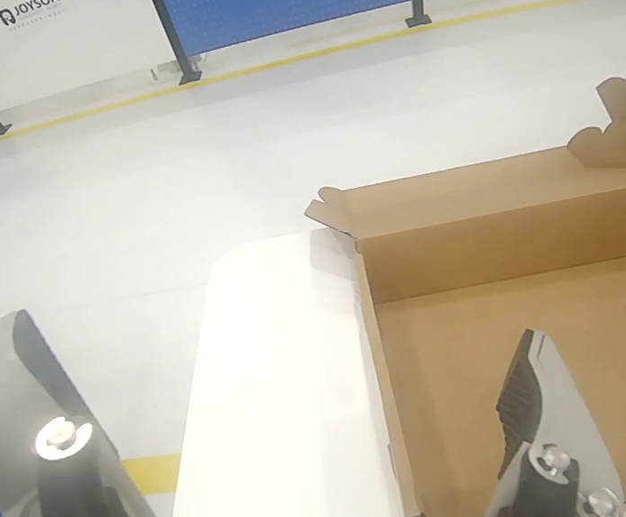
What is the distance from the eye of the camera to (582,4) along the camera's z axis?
8.453 ft

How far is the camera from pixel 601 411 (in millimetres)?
288

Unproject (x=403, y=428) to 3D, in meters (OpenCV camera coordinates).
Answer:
(0.068, 0.126, 0.309)

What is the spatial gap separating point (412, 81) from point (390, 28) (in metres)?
0.753

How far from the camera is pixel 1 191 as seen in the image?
2434mm

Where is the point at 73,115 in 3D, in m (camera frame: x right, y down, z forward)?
(-1.610, -0.956, 2.992)

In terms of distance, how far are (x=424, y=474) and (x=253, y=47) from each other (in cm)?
310.8

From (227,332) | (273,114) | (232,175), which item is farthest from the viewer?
(273,114)

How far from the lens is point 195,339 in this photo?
1387 millimetres

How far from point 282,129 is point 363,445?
2.075 m

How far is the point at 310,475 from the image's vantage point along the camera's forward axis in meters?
0.301

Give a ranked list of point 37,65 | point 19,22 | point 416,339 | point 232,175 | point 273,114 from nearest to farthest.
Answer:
point 416,339 < point 232,175 < point 273,114 < point 19,22 < point 37,65

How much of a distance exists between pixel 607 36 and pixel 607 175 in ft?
8.011

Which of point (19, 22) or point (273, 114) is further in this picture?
point (19, 22)

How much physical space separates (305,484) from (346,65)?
2637mm

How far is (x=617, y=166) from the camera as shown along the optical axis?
445mm

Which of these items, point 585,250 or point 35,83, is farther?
point 35,83

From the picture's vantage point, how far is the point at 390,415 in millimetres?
251

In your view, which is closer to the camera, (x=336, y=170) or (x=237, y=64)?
(x=336, y=170)

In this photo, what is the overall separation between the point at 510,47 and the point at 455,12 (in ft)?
2.046

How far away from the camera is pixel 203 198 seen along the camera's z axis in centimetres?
195.3

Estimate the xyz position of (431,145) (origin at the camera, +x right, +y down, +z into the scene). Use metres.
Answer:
(0.492, -0.464, 1.853)

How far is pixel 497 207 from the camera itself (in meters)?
0.376
